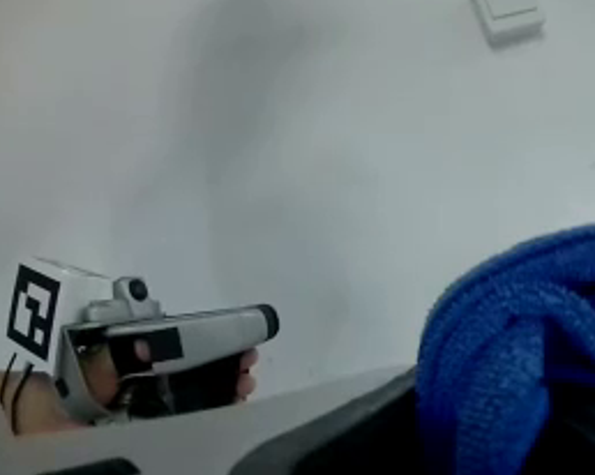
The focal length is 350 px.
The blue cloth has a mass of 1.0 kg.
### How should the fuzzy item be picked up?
Pinch a fold and lift gently.

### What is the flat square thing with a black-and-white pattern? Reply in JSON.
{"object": "fiducial marker"}

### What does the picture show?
A hand holds a grey and black handheld device with a square black-and-white marker against a pale wall, with blue fabric on the right.

### Measure the straight-line distance from the cloth seen at (582,337) to the surface at (277,201). [centimeters] Roughly is fine.
48 centimeters

### The cloth seen at (582,337) is how far from the camera? [centimeters] Roughly is fine.
6 centimeters

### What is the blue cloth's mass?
The blue cloth's mass is 1.0 kg.

